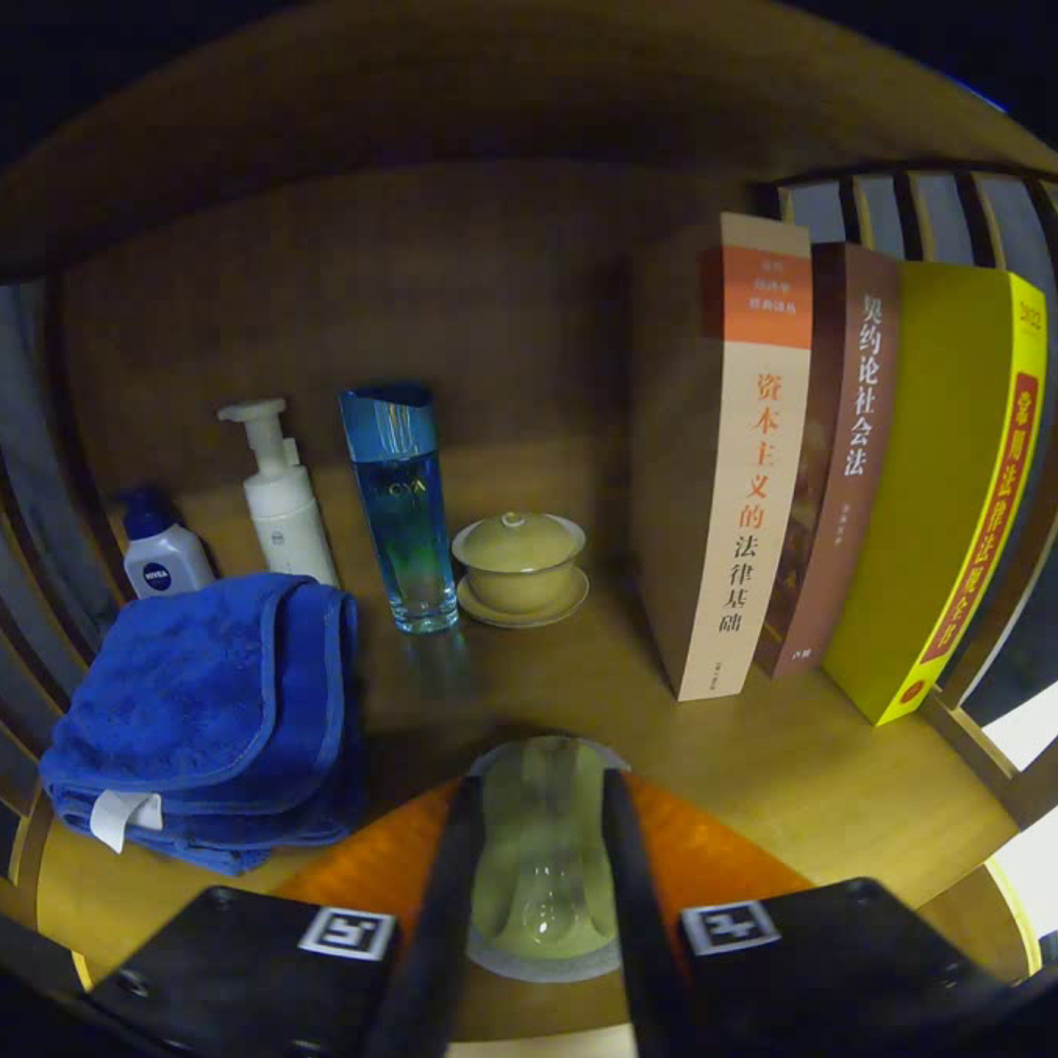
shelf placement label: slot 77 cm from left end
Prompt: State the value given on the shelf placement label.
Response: 77 cm

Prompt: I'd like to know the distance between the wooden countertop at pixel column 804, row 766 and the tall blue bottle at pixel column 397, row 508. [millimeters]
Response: 275

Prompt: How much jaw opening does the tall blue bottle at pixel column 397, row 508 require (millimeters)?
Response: 48

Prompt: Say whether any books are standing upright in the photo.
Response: Yes, books are standing upright.

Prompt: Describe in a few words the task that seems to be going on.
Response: Gripper handling a pale green object

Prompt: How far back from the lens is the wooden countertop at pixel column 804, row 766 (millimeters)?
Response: 219

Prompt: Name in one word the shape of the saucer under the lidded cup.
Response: Round

